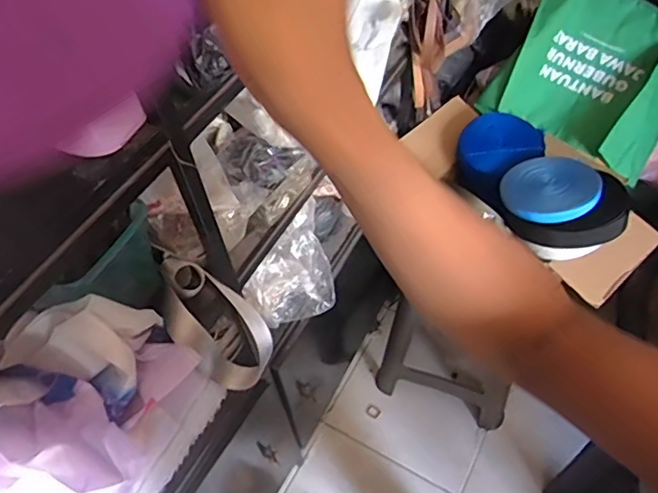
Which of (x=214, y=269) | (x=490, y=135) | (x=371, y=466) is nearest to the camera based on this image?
(x=214, y=269)

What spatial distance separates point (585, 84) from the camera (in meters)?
1.28

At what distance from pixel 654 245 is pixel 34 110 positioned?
1.10m

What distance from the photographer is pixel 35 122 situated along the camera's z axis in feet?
0.54

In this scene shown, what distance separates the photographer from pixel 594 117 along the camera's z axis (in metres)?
1.28

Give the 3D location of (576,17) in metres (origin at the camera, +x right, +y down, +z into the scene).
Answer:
(0.556, -0.514, 1.233)

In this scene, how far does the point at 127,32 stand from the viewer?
0.17 meters

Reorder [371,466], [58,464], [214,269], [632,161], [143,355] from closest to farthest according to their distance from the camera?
[58,464]
[143,355]
[214,269]
[632,161]
[371,466]

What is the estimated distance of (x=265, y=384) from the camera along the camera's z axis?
973 millimetres

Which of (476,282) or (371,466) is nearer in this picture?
(476,282)

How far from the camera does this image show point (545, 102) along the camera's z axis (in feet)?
4.13

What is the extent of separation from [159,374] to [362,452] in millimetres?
1003

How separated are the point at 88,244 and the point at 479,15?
89.6cm

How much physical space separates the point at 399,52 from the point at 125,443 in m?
0.75

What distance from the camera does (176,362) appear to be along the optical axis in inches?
24.97

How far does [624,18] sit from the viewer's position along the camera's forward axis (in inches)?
48.07

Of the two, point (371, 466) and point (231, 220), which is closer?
point (231, 220)

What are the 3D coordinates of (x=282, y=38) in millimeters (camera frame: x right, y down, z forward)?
(-16, -70, 187)

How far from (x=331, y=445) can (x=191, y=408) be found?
2.951ft

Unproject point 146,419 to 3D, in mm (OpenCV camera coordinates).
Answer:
(-208, 198, 644)

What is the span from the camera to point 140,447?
648 millimetres

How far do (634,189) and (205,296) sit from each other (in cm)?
106.3

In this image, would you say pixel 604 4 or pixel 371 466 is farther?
pixel 371 466
